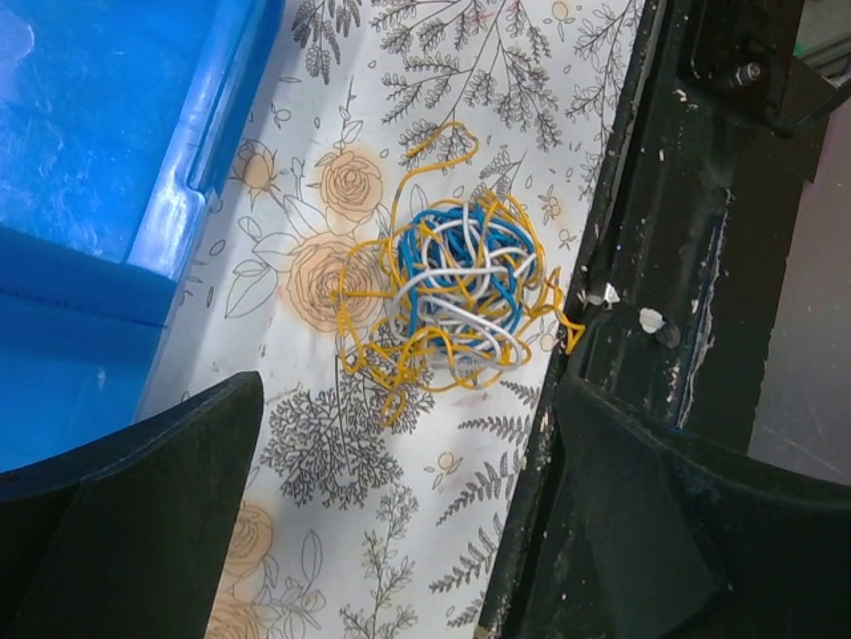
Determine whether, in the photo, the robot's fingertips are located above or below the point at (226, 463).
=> Above
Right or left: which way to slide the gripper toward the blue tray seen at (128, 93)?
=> Left
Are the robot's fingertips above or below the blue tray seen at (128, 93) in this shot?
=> Below
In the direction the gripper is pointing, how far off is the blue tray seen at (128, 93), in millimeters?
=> Approx. 100 mm
